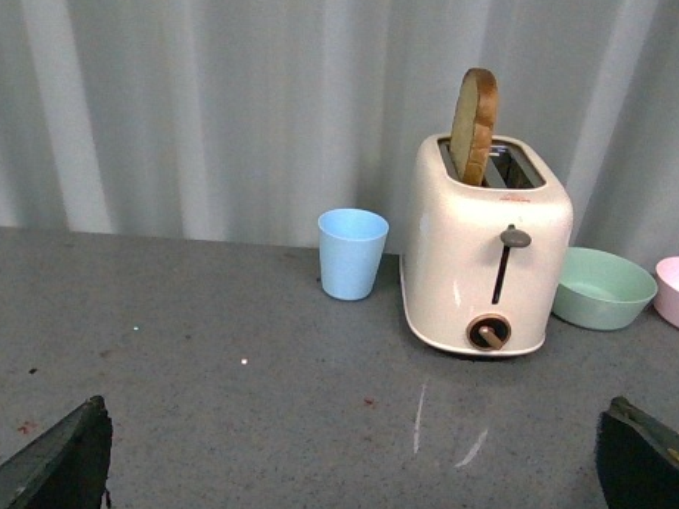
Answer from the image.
* **pixel x=61, y=358 observed depth (metres):** 0.538
* **pixel x=68, y=11 depth (from camera) (metres):** 0.627
* **spatial distance pixel x=61, y=358 to pixel x=588, y=318 (metres):** 0.540
* **camera-to-pixel x=426, y=467 distance (metres):** 0.448
* **pixel x=588, y=318 depth value (metres):** 0.639
